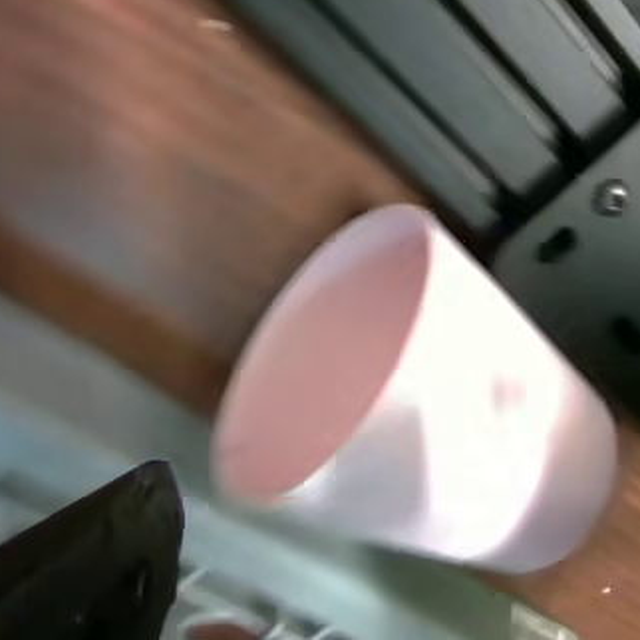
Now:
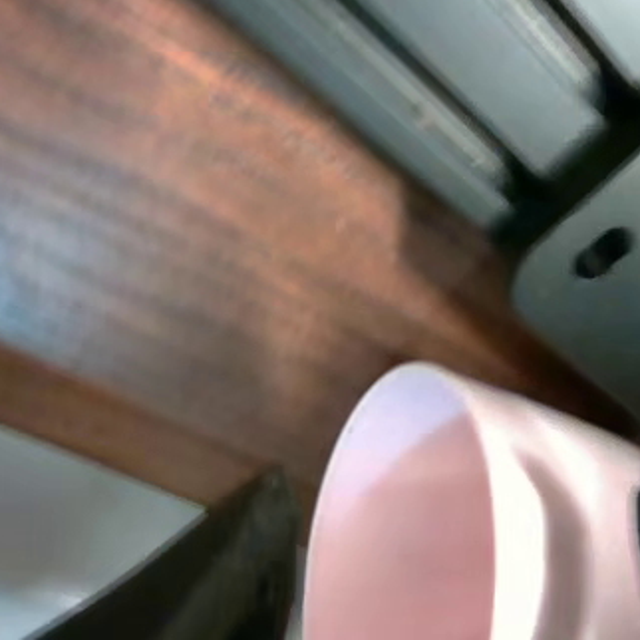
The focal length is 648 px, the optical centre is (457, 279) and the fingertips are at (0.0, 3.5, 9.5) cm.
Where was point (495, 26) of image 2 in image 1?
[489, 99]
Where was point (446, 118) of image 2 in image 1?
[457, 157]
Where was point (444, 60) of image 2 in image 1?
[456, 120]
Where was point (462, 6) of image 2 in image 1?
[467, 86]
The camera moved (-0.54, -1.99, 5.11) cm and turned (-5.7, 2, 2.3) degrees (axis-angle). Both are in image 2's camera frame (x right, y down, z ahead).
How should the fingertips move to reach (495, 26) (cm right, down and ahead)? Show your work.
Match in image 1: (489, 99)
Lens distortion: small
Without the rotation = (489, 99) rotated by (5.7, -2, -2.3) degrees = (458, 27)
Shift in x = 458 - 495 = -37 px
Pixels from centre = 458 - 457 = 1 px
Depth = (focal length × move right - pixels from centre × move ahead) / shift = (648 × (-0.54) - 1 × 5.11) / (-37) = (-349.92 - 5.11) / (-37) = -355.03 / (-37) = 9.6 cm
Right of the camera = (x - centre x) × depth / focal length = (495 - 457) × 9.6 / 648 = 0.6 cm
Down from the camera = (y - centre y) × depth / focal length = (26 - 279) × 9.6 / 648 = -3.7 cm
From the fingertips = (right, down, depth) - fingertips = (0.6, -3.7, 9.6) - (0.0, 3.5, 9.5) = (0.6, -7.2, 0.1) cm
Is that point where the fingertips would close? no
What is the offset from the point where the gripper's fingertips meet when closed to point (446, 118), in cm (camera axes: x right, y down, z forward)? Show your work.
Match in image 1: (457, 157)
Lens distortion: small
Without the rotation = (457, 157) rotated by (5.7, -2, -2.3) degrees = (428, 89)
Shift in y = 89 - 118 = -29 px
Pixels from centre = 89 - 279 = -190 px
Depth = (focal length × move down - pixels from centre × move ahead) / shift = (648 × (-1.99) - (-190) × 5.11) / (-29) = (-1289.52 - (-970.9)) / (-29) = -318.62 / (-29) = 11.0 cm
Right of the camera = (x - centre x) × depth / focal length = (446 - 457) × 11.0 / 648 = -0.2 cm
Down from the camera = (y - centre y) × depth / focal length = (118 - 279) × 11.0 / 648 = -2.7 cm
From the fingertips = (right, down, depth) - fingertips = (-0.2, -2.7, 11.0) - (0.0, 3.5, 9.5) = (-0.2, -6.2, 1.5) cm
Is that point where the fingertips would close? no
